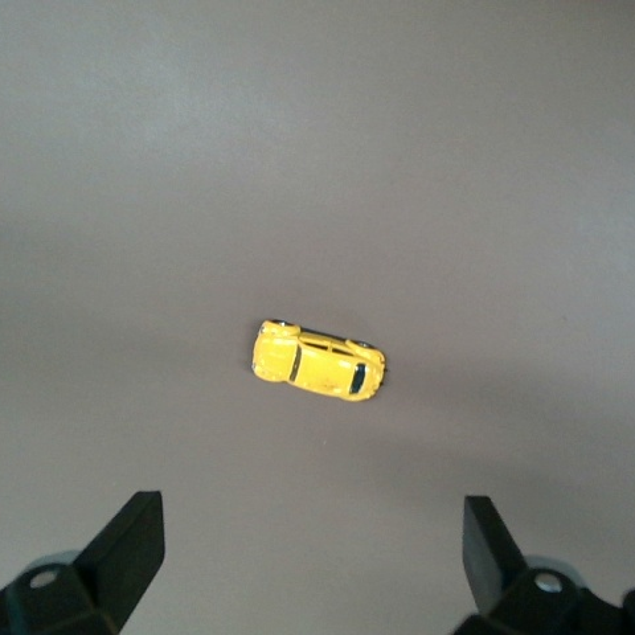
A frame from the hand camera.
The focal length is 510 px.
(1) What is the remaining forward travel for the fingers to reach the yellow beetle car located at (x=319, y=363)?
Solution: 23.3 cm
